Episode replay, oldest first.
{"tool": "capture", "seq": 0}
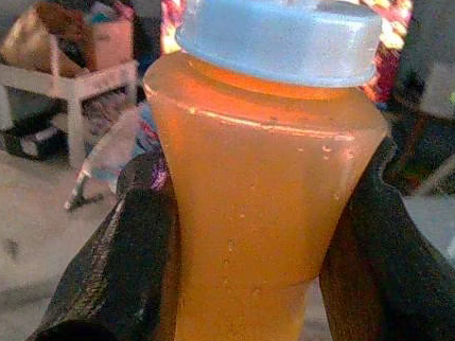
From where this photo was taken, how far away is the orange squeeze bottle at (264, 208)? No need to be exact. roughly 70 millimetres
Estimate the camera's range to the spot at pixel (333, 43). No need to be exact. roughly 61 millimetres
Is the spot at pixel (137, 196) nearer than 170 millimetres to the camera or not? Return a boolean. true
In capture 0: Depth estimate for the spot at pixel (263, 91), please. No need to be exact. roughly 66 millimetres
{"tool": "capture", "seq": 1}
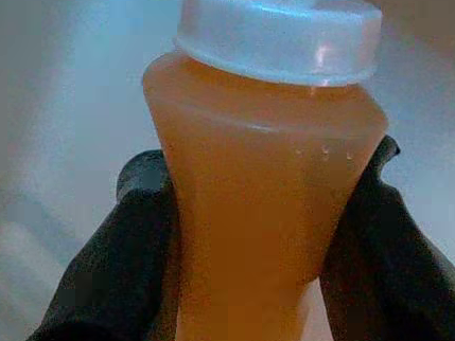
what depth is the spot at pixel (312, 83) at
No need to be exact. roughly 64 millimetres
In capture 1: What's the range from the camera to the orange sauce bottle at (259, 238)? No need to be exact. roughly 70 millimetres
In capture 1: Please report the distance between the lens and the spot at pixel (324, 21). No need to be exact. roughly 60 millimetres
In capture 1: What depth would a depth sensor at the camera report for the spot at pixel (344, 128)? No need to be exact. roughly 62 millimetres
